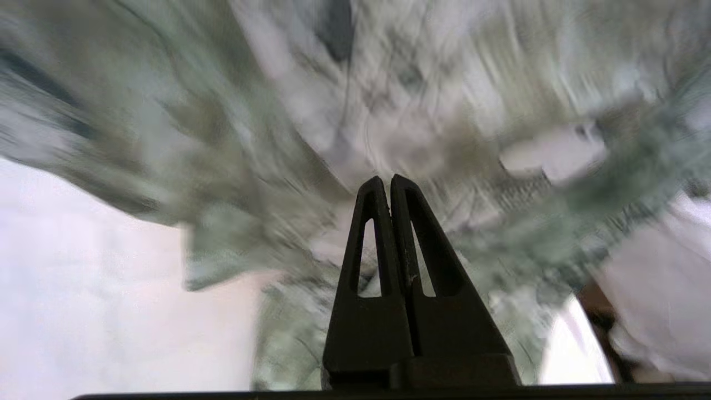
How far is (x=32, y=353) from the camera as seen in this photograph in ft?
0.957

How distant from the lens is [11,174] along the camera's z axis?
32.9cm

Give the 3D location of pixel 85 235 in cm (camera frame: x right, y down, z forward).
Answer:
(-25.3, 2.9, 33.5)

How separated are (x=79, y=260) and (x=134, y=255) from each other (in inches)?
1.71

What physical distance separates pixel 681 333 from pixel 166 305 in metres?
1.105

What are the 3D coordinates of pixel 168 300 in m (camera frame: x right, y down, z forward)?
(-0.177, 0.090, 0.338)

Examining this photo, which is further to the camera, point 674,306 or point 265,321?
point 674,306

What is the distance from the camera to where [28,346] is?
292mm

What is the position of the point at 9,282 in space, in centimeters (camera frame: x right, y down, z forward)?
(-29.4, 6.6, 30.3)

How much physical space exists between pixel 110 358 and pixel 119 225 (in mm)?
120

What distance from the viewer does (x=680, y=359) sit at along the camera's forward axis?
0.878m

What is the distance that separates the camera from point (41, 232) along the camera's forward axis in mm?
323

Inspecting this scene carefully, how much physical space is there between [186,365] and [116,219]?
154mm

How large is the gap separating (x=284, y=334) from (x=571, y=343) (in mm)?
381

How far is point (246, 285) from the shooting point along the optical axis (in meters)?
0.360

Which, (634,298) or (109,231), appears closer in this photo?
(109,231)

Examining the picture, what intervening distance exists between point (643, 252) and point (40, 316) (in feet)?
3.679

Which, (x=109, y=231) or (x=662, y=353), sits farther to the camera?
(x=662, y=353)

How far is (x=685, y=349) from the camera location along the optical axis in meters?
0.861

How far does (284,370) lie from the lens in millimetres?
327

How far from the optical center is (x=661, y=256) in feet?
2.759
